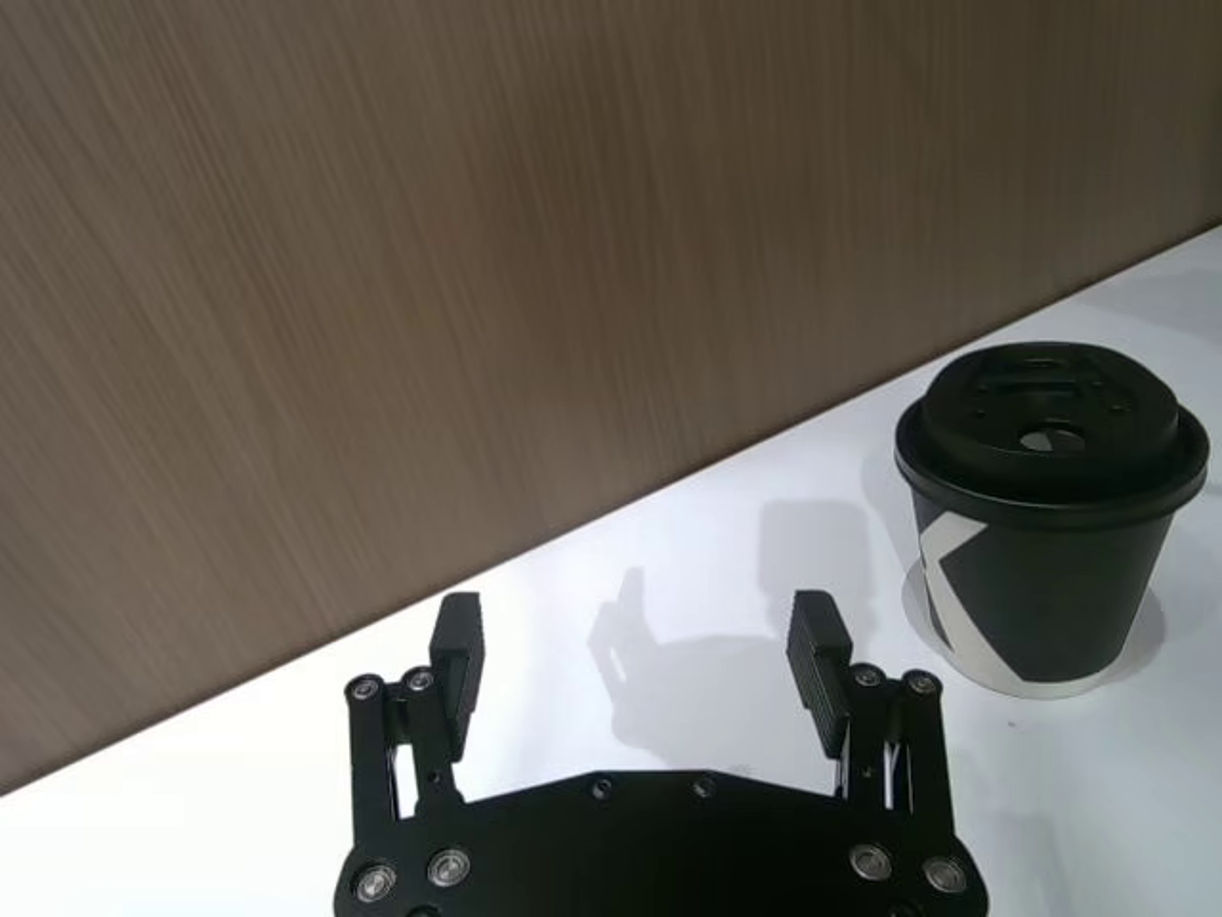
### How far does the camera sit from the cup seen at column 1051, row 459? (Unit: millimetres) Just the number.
206

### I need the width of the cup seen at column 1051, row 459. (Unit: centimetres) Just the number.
8.6

